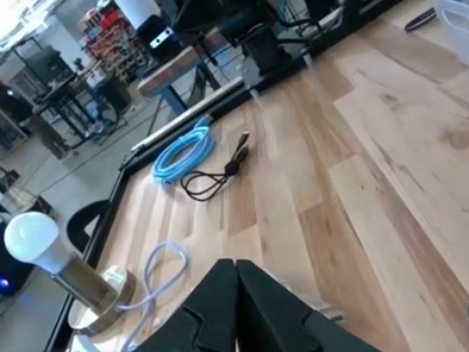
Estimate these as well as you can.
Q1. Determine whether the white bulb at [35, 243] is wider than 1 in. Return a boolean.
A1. true

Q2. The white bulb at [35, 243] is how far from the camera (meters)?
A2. 0.427 m

